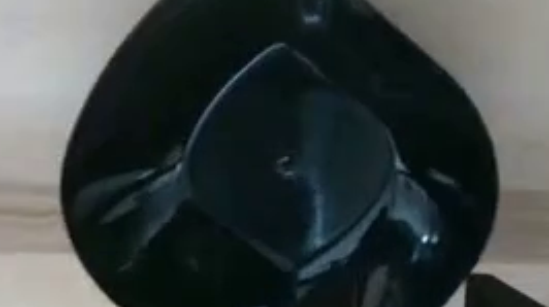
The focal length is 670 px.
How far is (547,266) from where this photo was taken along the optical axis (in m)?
0.16

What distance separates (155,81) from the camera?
12.2 cm

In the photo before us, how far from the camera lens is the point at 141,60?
0.12 meters

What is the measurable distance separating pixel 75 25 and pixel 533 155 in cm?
10.5

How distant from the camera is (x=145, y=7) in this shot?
149 mm

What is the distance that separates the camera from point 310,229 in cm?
12.8

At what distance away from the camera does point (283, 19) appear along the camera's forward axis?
0.12 metres

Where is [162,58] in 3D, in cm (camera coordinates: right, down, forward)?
(-1.9, -1.6, 12.0)

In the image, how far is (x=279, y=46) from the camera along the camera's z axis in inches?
4.61

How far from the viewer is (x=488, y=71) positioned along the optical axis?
141mm

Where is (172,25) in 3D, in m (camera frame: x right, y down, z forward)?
(-0.017, -0.022, 0.118)

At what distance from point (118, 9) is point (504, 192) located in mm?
95

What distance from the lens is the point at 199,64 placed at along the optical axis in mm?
120

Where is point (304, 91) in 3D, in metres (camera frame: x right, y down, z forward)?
(0.006, -0.011, 0.119)
